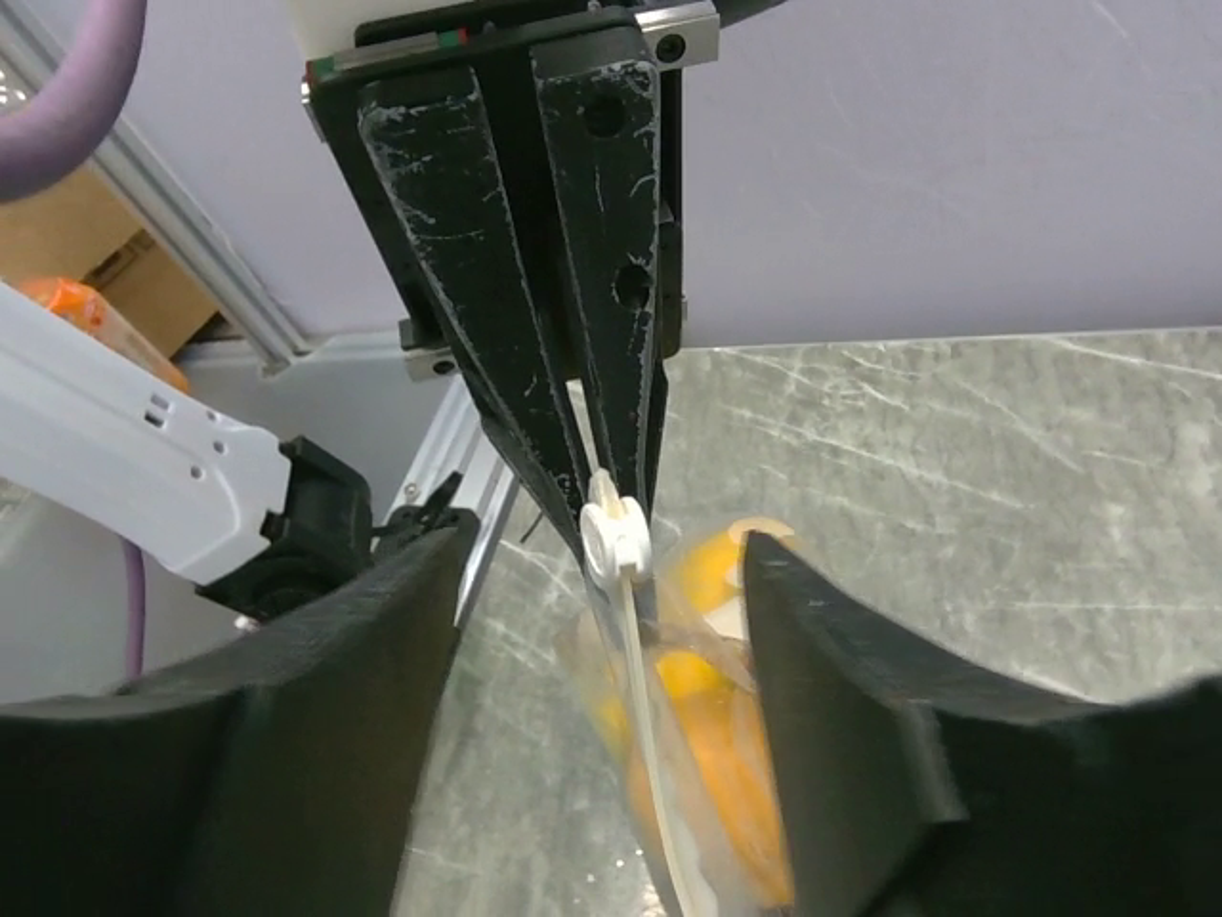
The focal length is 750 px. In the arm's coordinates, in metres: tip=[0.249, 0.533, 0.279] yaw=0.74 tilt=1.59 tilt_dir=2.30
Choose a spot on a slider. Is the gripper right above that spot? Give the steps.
Slider: at (615, 541)
Where the gripper would land: (604, 558)
Offset right in the picture ~ 0.003 m
Offset up in the picture ~ 0.003 m
Picture right, in the arm's axes = (cos(yaw), sin(yaw)) = (cos(0.74), sin(0.74)) = (0.738, 0.674)
Picture up, in the arm's axes = (-sin(yaw), cos(yaw)) = (-0.674, 0.738)
Move = offset right * picture right + offset up * picture up = 0.003 * (0.738, 0.674) + 0.003 * (-0.674, 0.738) = (0.000, 0.004) m
Goal = tip + move = (0.249, 0.533) + (0.000, 0.004) = (0.249, 0.537) m
Distance to move = sqrt(0.000**2 + 0.004**2) = 0.004 m
Lined up (within 0.02 m)? 0.004 < 0.02, so yes
